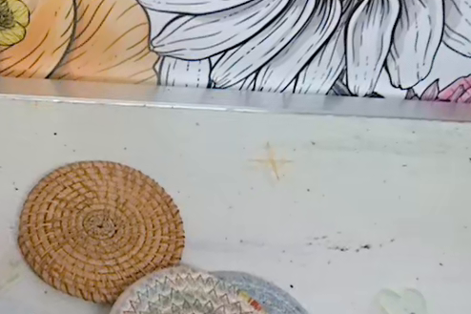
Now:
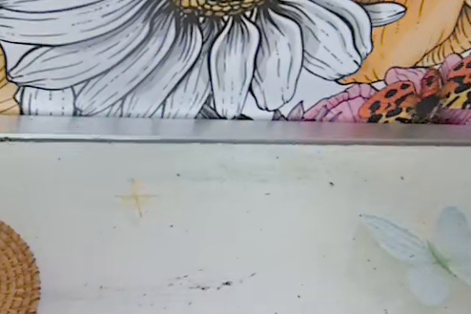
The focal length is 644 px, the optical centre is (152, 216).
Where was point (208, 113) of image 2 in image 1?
[340, 89]
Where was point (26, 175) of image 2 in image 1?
[167, 136]
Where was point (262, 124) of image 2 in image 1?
[395, 102]
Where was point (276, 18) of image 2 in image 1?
out of view
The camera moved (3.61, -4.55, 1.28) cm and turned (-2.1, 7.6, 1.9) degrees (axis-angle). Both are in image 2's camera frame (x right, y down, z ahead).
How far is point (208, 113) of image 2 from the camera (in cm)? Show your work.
In image 1: (340, 89)
Lens distortion: small, but non-square pixels can throw off triangulation
Depth by eye: about 57.1 cm
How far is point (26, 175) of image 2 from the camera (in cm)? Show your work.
In image 1: (167, 136)
Lens distortion: small, but non-square pixels can throw off triangulation
Depth by eye: about 47.0 cm
